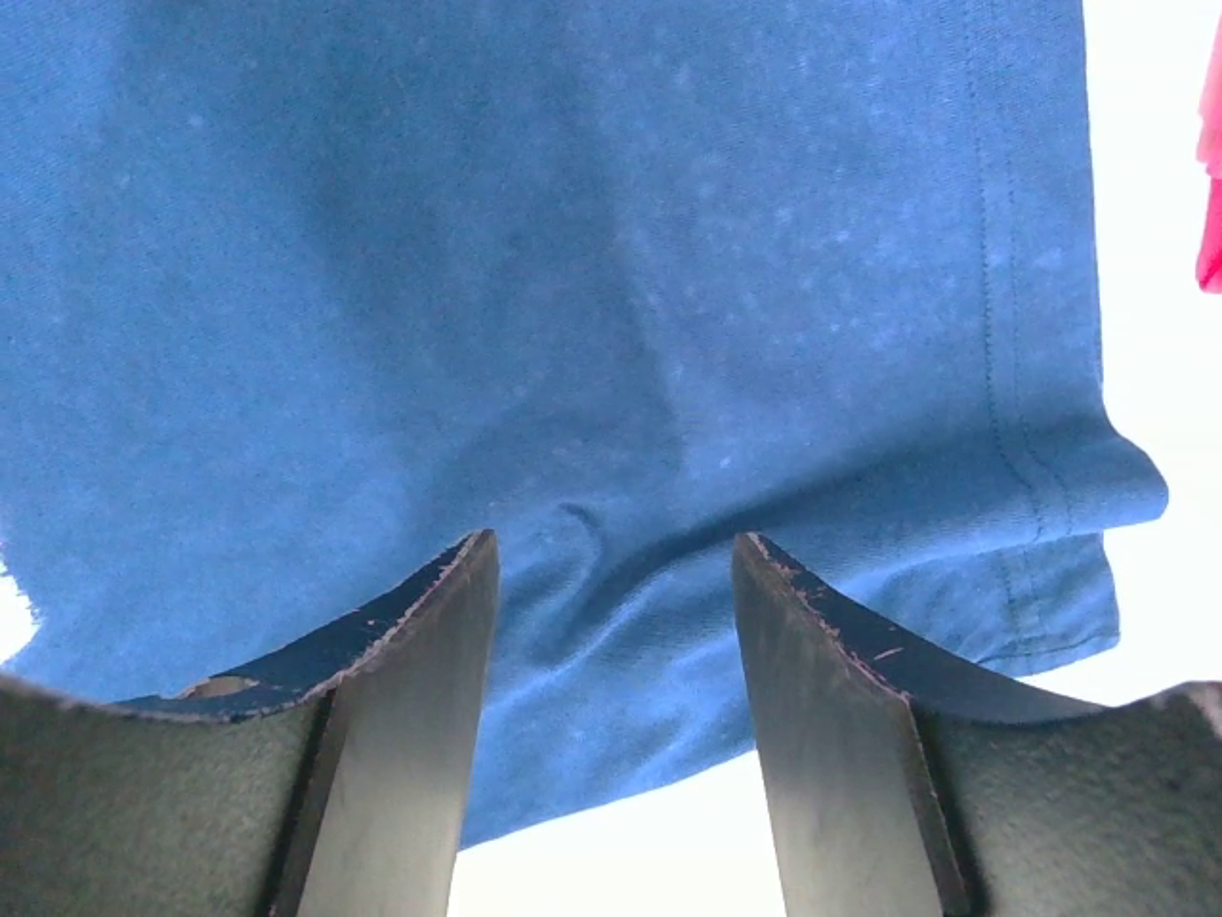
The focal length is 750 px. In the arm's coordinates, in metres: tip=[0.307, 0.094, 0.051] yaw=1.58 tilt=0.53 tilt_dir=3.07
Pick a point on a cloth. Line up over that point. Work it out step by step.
Cloth: at (617, 285)
Where the gripper would land: (608, 486)
Offset right in the picture ≈ 0.002 m
Offset up in the picture ≈ 0.048 m
Picture right, in the arm's axes = (cos(yaw), sin(yaw)) = (cos(1.58), sin(1.58)) = (-0.009, 1.000)
Picture up, in the arm's axes = (-sin(yaw), cos(yaw)) = (-1.000, -0.009)
Move = offset right × picture right + offset up × picture up = 0.002 × (-0.009, 1.000) + 0.048 × (-1.000, -0.009) = (-0.048, 0.002) m
Target = tip + move = (0.307, 0.094) + (-0.048, 0.002) = (0.259, 0.096) m
Length of the move = √((-0.048)² + 0.002²) = 0.048 m
Lined up before moving (within 0.02 m)? 0.048 ≥ 0.02, so no
